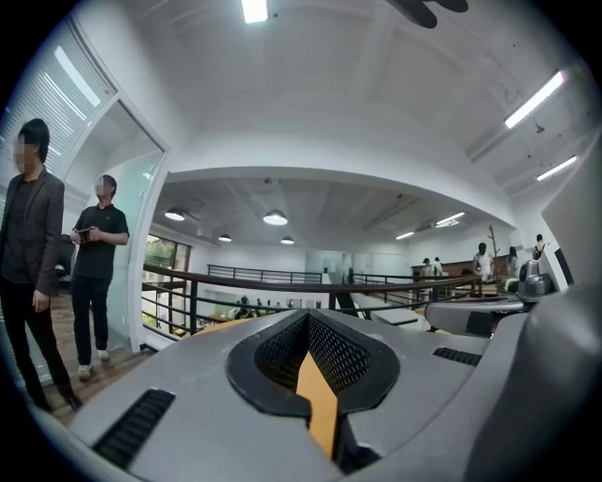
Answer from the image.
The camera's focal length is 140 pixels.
Which is closer to where the photo was taken from, pixel x=350, y=187 or pixel x=184, y=168?
Pixel x=184, y=168.

Tell me the distance from the camera to pixel x=408, y=138. [centimeters] A rough figure will do. Write numbers in words.
One hundred sixty-three centimetres.

Compute the depth of pixel x=396, y=179 in camera coordinates. [centimeters] A rough figure will do. Write numbers in words.
One hundred forty-two centimetres.

What's the distance to pixel x=251, y=226 from the camera position? [centimeters] A rough figure will do. Write numbers in words.
Six hundred thirteen centimetres.

Now determine: pixel x=273, y=229 or pixel x=256, y=171, which is farther from the camera?
Pixel x=273, y=229.

I'm wondering how far pixel x=396, y=179 is from pixel x=408, y=138. [centimeters] A rough figure will do. Write numbers in words.
One hundred three centimetres.

